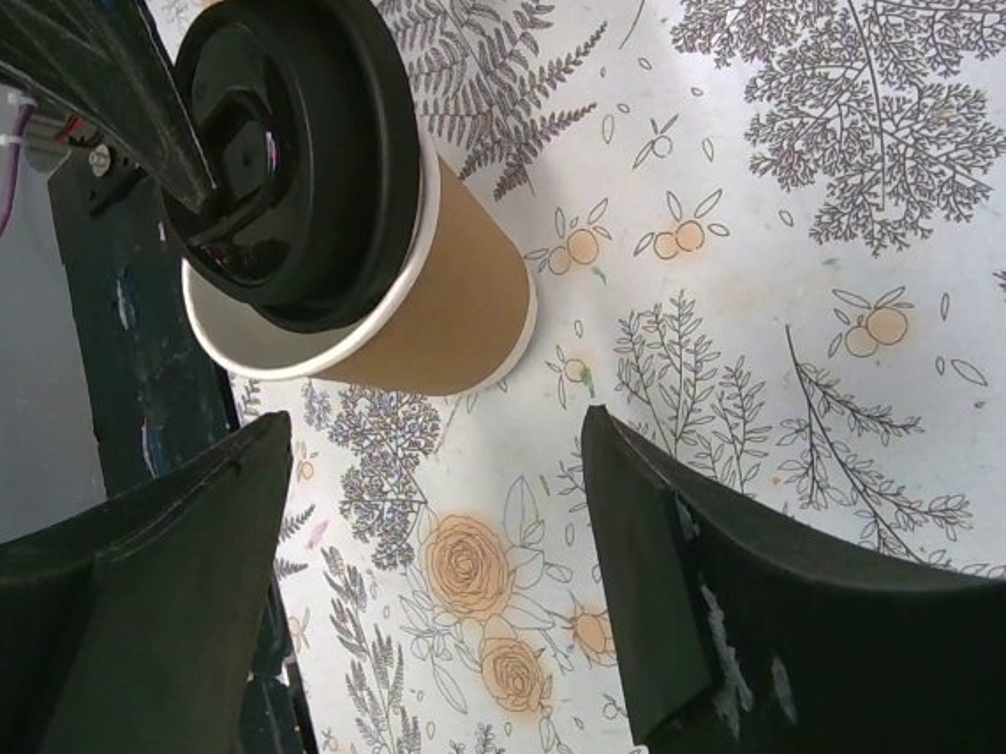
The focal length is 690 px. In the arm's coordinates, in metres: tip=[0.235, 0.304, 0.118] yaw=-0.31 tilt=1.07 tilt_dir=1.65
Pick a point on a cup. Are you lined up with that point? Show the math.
Cup: at (448, 330)
Where the gripper would land if lowered straight down: (613, 414)
Gap right in the image ≈ -0.018 m
Gap up in the image ≈ 0.024 m
Image right, in the arm's axes = (cos(yaw), sin(yaw)) = (cos(-0.31), sin(-0.31)) = (0.952, -0.305)
Image up, in the arm's axes = (-sin(yaw), cos(yaw)) = (0.305, 0.952)
Move = gap right × image right + gap up × image up = -0.018 × (0.952, -0.305) + 0.024 × (0.305, 0.952) = (-0.010, 0.028) m
New position = tip + move = (0.235, 0.304) + (-0.010, 0.028) = (0.225, 0.332) m
Distance to move = √((-0.010)² + 0.028²) = 0.030 m
Lined up (within 0.02 m)? 0.030 ≥ 0.02, so no
